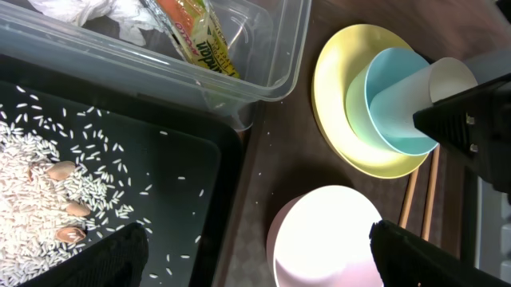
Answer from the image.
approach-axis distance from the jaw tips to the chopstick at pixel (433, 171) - 21.6 centimeters.
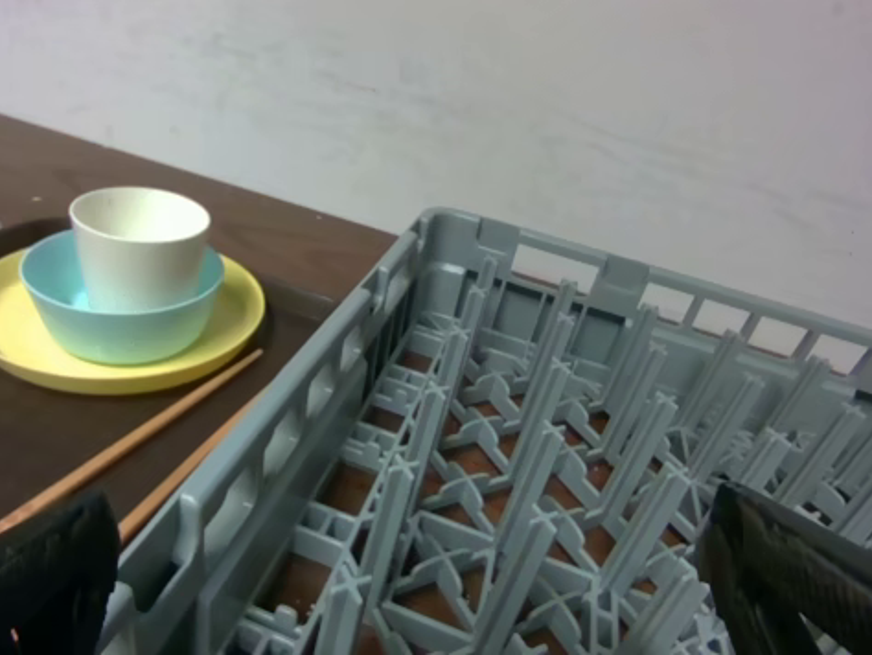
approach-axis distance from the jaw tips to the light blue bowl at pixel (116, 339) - 23.6 centimeters.
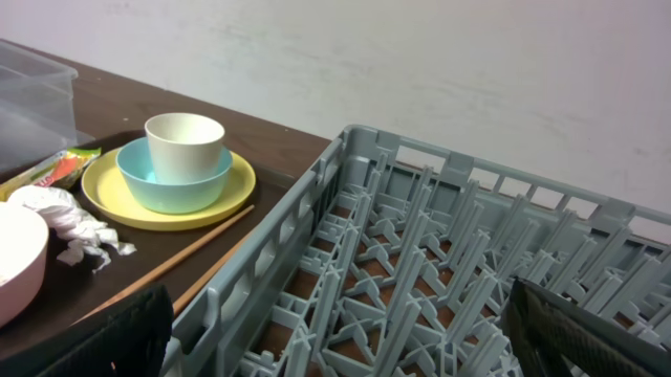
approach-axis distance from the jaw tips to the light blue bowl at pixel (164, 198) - 23.5 centimeters.
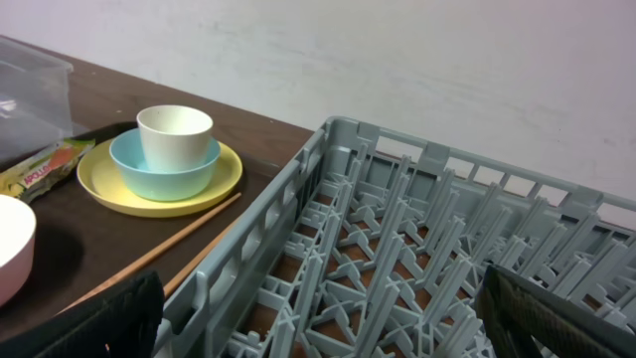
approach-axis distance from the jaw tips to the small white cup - 28.7 centimeters.
